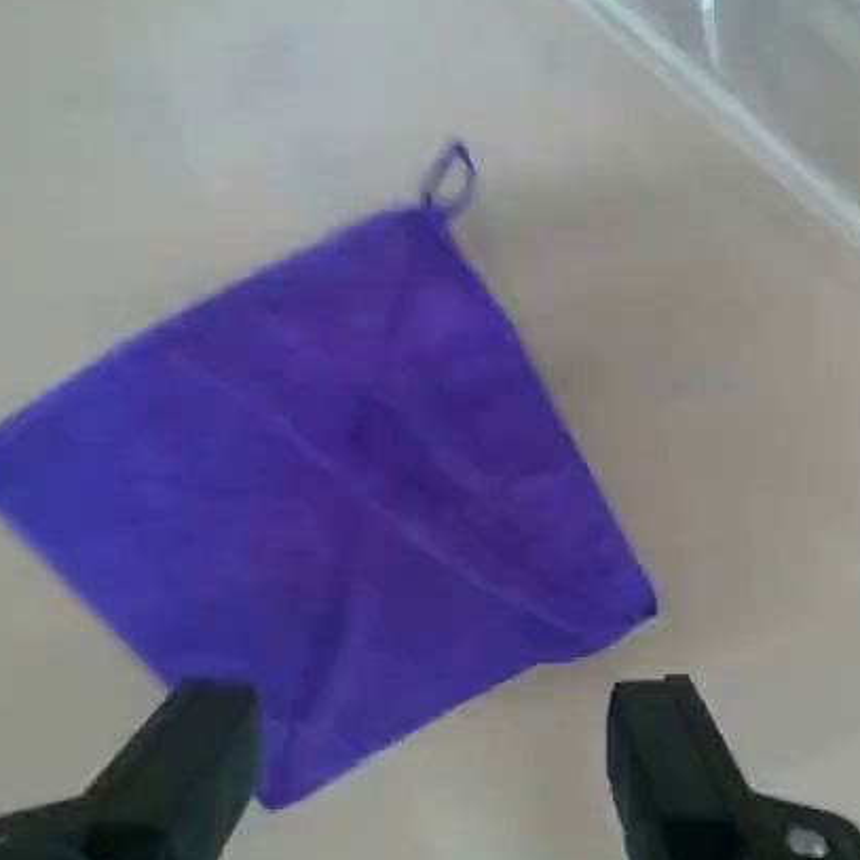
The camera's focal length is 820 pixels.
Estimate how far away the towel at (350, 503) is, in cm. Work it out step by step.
Actual size ~ 27.5 cm
Opposite edges: (123, 640), (543, 387)
Apparent size = sqrt((543 - 123)**2 + (640 - 387)**2) = 490 px
Depth = focal length * actual size / apparent size = 820 * 27.5 / 490 = 46.0 cm
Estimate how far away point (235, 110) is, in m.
0.37
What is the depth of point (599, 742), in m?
0.53
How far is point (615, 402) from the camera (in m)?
0.45
